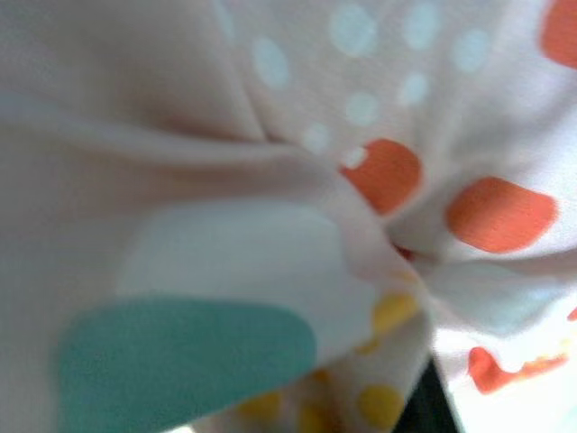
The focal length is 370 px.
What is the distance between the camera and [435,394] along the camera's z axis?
0.06 metres

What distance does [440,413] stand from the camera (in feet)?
0.20

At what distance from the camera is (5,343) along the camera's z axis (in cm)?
11.4

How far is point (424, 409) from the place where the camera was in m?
0.06

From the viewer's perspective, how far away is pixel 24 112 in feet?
0.35

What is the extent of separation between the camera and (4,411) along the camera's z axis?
0.11 metres

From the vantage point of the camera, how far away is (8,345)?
4.48 inches

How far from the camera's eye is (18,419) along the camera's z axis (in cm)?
11.0
